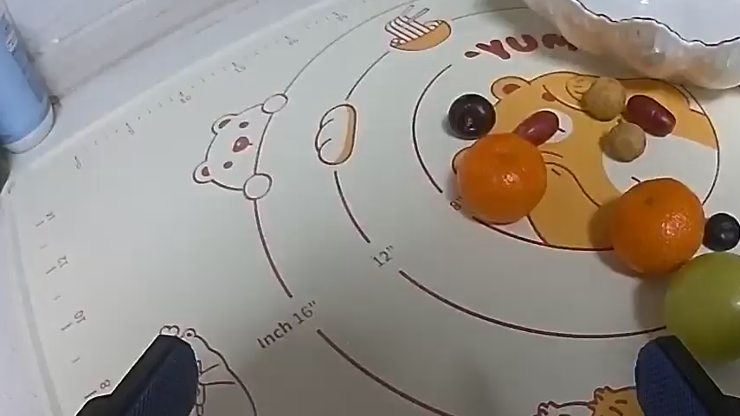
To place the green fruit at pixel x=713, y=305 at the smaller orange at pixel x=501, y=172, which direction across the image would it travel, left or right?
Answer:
left
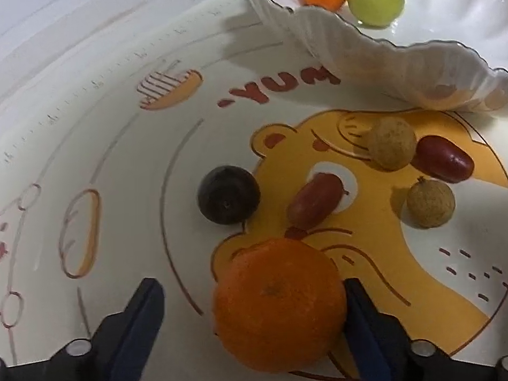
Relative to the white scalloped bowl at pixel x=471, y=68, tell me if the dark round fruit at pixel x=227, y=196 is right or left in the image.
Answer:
left
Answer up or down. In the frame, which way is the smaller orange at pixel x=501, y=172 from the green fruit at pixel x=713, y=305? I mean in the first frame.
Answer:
up
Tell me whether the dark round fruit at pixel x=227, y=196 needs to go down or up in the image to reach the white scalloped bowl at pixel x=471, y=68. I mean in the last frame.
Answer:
up
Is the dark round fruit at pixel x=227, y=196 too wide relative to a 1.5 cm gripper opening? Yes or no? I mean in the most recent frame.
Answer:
yes
